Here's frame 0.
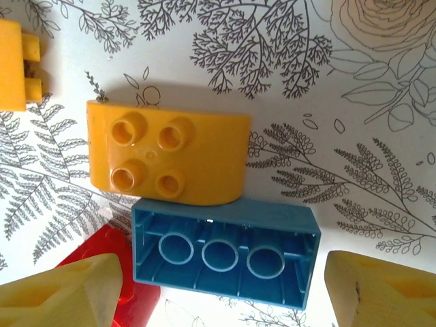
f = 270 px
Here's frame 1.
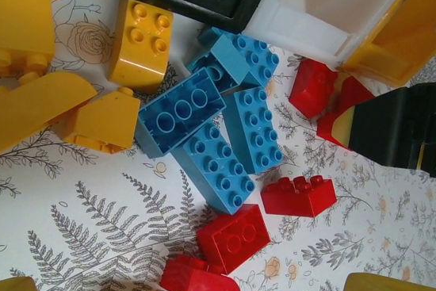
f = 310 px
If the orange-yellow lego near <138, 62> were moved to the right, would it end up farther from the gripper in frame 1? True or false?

false

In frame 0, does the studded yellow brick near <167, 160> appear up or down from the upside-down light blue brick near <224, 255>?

up

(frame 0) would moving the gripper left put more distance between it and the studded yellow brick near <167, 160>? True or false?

false

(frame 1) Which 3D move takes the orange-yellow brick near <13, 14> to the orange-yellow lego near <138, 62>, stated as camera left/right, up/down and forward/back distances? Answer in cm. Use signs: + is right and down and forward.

(5.2, 0.6, 4.6)

